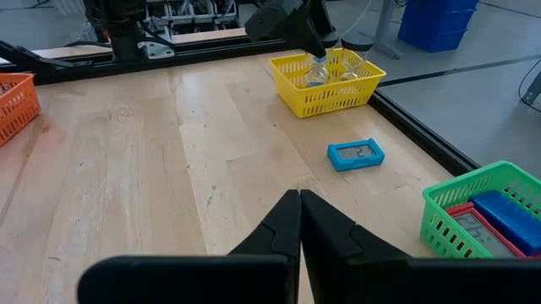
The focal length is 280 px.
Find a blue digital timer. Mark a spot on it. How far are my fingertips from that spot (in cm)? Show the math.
Where the fingertips would meet: pixel (299, 199), depth ≈ 10.9 cm
Blue digital timer: pixel (356, 154), depth ≈ 34.3 cm
Ahead = object depth − fingertip depth = 34.3 − 10.9 = 23.4 cm
Right of the fingertips ≈ 9.4 cm
Down from the fingertips ≈ -1.6 cm
Distance = √(ahead² + right² + down²) = √(23.4² + 9.4² + (-1.6)²) = 25.3 cm
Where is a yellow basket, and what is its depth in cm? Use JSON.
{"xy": [314, 100], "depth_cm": 40.3}
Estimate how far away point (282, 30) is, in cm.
33.6
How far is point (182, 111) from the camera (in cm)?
43.2
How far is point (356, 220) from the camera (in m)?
0.28
